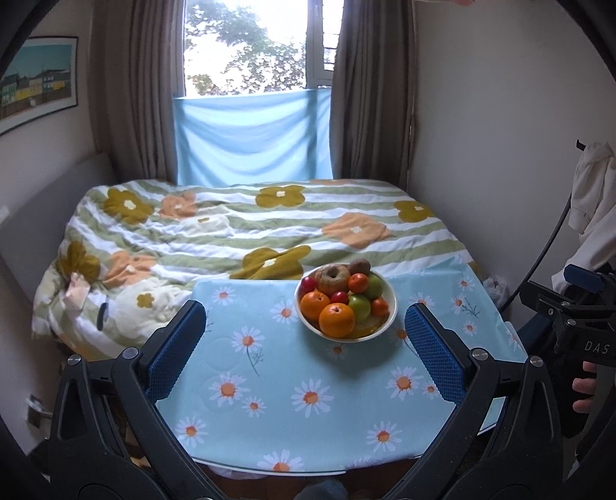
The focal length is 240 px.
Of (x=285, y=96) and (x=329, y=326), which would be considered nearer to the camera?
(x=329, y=326)

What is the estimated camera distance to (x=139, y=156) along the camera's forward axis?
123.6cm

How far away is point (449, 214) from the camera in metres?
1.16

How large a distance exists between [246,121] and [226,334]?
1443 mm

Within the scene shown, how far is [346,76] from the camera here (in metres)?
1.23

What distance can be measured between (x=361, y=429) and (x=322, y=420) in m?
0.06

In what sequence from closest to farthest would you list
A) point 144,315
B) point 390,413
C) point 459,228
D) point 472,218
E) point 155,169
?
point 390,413 → point 144,315 → point 472,218 → point 459,228 → point 155,169

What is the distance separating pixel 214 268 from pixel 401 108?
146.4 centimetres

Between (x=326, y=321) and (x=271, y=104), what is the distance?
4.886 ft

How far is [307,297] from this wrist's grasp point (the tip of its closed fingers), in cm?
29.6

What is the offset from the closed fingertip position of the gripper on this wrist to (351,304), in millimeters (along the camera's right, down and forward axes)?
(79, 87, 270)

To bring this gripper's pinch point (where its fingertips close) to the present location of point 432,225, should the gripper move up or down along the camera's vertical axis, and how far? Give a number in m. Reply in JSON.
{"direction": "up", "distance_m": 0.077}

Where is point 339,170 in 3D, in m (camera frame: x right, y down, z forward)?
(0.232, -0.456, 1.615)

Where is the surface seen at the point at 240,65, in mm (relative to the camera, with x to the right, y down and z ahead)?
(-446, -1145, 1252)

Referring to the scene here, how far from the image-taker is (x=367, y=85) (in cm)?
124.9

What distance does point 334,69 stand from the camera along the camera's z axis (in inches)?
47.31

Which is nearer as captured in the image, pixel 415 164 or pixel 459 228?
pixel 459 228

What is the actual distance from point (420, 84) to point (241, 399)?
172.2 cm

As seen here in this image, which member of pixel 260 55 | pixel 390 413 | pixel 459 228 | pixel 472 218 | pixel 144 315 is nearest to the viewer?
pixel 390 413

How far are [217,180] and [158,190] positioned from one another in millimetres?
465

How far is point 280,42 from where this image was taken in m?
1.21

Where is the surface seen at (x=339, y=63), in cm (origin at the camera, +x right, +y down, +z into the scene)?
(20.3, -105.0, 116.6)

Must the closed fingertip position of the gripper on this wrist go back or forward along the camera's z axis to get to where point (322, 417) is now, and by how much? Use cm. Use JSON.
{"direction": "forward", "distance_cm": 14.4}

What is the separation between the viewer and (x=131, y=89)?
969mm

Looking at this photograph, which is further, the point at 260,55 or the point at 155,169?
the point at 155,169

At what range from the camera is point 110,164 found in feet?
3.84

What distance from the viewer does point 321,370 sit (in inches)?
13.57
